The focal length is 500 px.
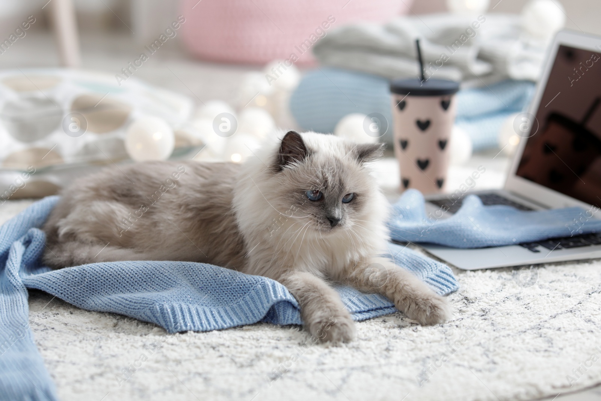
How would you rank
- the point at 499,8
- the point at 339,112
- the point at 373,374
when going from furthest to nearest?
1. the point at 499,8
2. the point at 339,112
3. the point at 373,374

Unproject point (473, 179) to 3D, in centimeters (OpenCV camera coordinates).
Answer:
(77, -9, 225)

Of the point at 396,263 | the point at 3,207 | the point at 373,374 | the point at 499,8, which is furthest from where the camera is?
the point at 499,8

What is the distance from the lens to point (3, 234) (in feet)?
4.59

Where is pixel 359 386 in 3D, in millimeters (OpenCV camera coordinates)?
(111, 347, 939)

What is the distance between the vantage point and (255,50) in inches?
163

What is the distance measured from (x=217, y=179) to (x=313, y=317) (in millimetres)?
543

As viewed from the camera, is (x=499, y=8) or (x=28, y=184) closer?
(x=28, y=184)

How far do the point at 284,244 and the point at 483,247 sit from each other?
650 millimetres

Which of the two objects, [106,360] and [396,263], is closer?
[106,360]

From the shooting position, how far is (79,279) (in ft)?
3.99

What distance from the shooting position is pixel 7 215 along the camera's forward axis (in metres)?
1.80

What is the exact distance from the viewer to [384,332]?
1.12m

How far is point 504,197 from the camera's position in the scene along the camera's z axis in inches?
73.7

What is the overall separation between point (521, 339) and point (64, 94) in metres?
1.91

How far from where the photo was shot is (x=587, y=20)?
9.62ft

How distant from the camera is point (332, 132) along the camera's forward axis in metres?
2.71

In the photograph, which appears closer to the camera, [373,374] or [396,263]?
[373,374]

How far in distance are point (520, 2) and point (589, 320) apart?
2.97 metres

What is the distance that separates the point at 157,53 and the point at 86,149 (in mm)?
3311

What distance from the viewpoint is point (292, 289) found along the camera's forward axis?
1.18 meters

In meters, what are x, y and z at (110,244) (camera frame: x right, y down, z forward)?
(-0.53, 0.12, 1.40)

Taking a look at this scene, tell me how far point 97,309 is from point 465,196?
1325 millimetres
